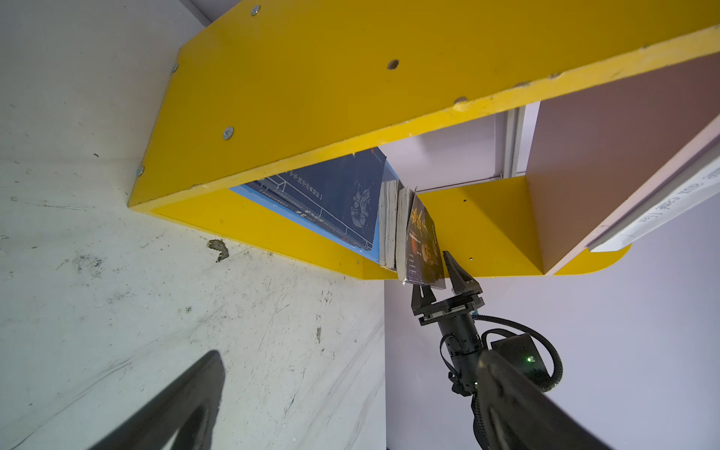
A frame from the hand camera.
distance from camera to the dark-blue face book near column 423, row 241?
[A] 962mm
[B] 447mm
[B] 447mm
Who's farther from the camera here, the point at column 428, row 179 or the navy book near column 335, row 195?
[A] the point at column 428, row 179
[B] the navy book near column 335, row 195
[A] the point at column 428, row 179
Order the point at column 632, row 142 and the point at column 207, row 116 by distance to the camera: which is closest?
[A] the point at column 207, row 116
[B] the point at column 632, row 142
[B] the point at column 632, row 142
